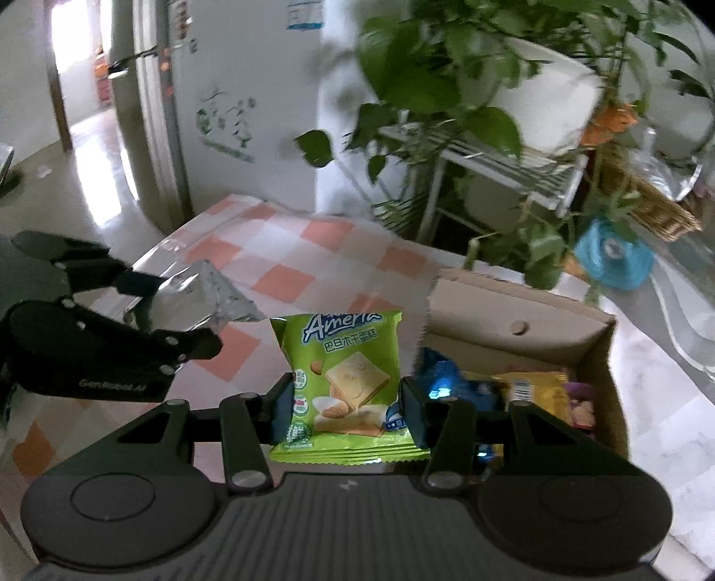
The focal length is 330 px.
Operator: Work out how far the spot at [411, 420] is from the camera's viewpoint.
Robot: ~4.4 inches
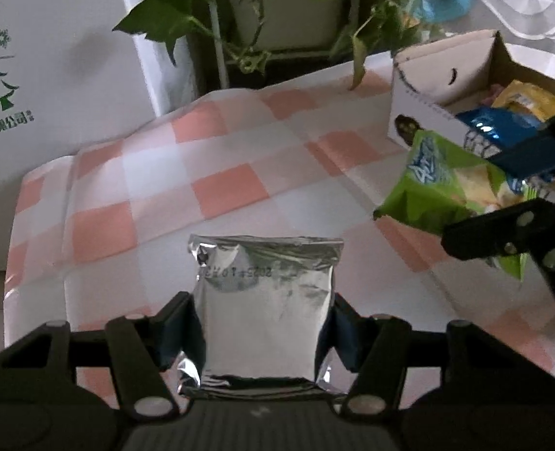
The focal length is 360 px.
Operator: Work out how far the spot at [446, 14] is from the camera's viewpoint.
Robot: ~16.2 inches
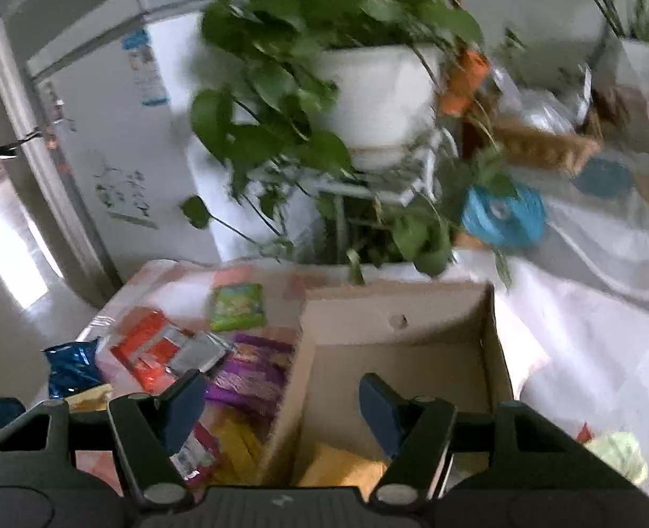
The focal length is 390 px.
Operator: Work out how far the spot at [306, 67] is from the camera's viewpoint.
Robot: ~14.5 inches
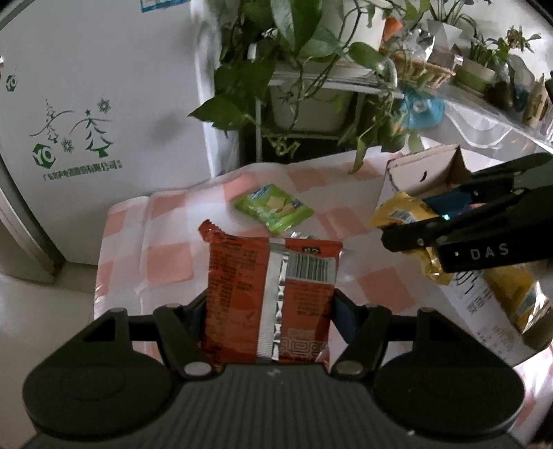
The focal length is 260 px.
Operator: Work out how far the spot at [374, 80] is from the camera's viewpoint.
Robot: ~13.3 inches
